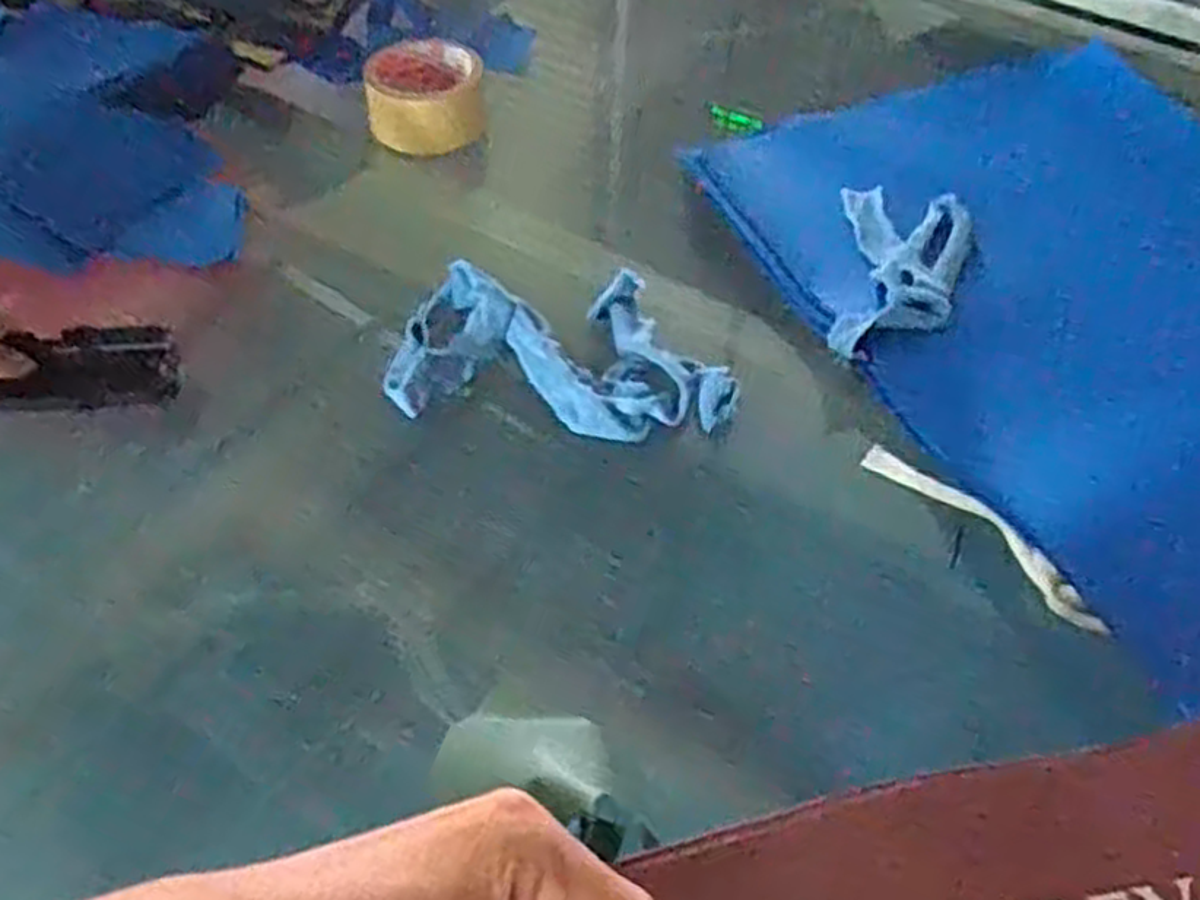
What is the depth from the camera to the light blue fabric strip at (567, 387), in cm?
67.6
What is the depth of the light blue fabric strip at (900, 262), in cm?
71.1
